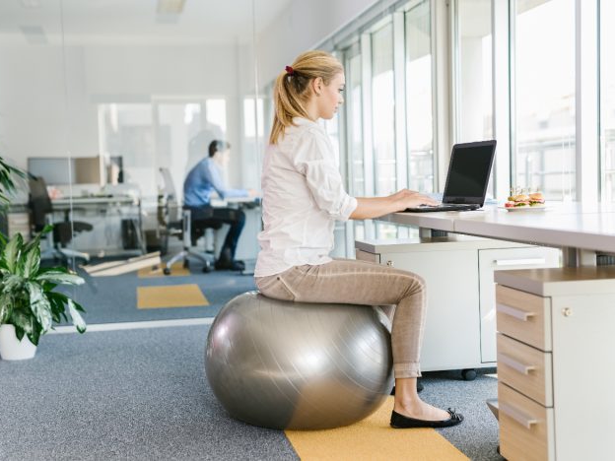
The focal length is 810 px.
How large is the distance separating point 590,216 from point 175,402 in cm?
186

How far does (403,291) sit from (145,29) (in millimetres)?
3290

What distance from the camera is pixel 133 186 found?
525 centimetres

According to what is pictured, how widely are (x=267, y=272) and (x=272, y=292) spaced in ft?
0.24

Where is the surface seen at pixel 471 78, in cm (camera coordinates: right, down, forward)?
(92, -85, 451)

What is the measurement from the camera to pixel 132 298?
545 centimetres

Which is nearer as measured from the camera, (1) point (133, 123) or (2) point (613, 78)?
(2) point (613, 78)

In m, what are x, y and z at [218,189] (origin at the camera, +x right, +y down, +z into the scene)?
(-0.60, -0.28, 5.43)

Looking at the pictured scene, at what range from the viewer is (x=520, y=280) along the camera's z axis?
219 centimetres

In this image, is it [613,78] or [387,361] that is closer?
[387,361]

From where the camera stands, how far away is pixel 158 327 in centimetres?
532

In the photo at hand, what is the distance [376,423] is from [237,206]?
278 cm

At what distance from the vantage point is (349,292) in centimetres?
280

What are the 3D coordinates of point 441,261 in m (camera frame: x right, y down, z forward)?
(0.58, 0.13, 3.47)

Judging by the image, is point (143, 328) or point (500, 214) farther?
point (143, 328)

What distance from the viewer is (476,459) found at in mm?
2546

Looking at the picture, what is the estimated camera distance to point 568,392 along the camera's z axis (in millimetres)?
2091

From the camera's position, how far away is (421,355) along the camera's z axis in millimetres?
3480

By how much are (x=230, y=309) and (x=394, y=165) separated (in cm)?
281

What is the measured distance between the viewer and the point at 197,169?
5.37 metres

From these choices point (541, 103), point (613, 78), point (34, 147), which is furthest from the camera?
point (34, 147)

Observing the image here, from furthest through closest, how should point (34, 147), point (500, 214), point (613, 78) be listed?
point (34, 147)
point (613, 78)
point (500, 214)

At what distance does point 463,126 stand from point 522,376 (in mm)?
2624
